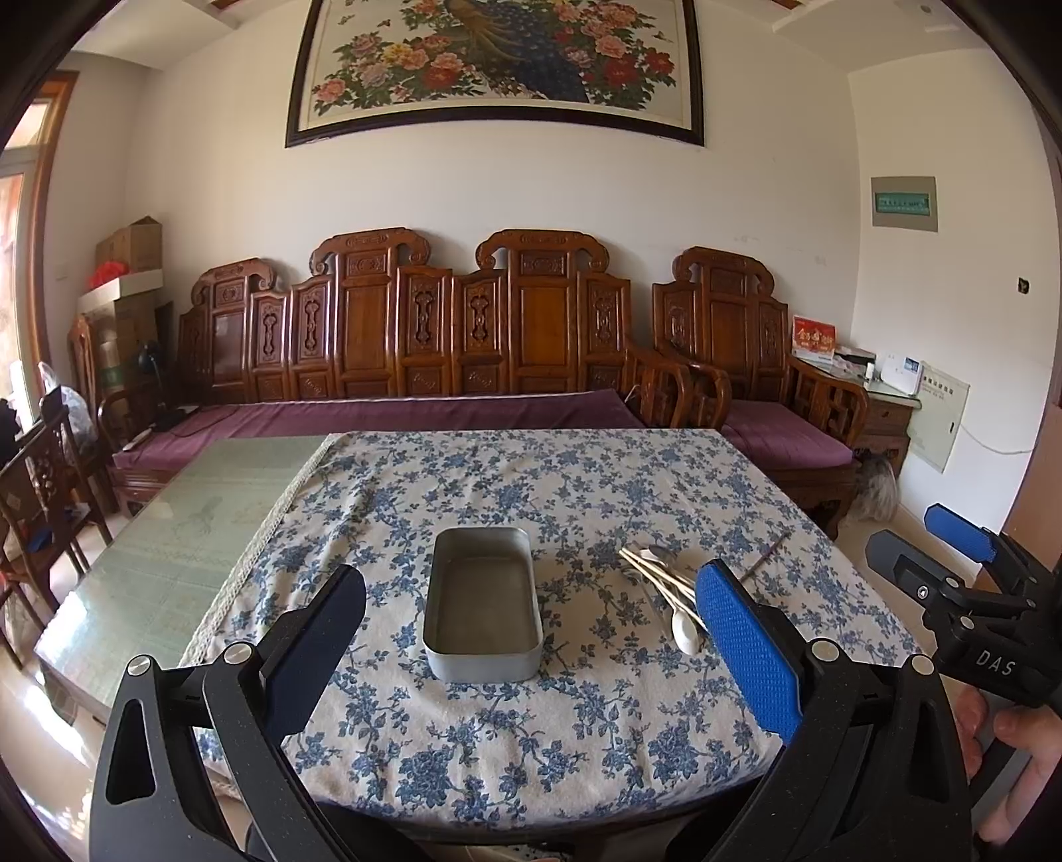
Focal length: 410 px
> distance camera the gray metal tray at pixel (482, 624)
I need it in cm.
approx. 44.8 cm
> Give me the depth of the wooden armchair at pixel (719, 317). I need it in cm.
approx. 153.7 cm
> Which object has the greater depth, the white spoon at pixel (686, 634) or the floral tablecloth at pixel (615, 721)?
the white spoon
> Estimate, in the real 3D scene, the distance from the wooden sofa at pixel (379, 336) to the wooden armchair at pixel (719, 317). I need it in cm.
approx. 140.3 cm
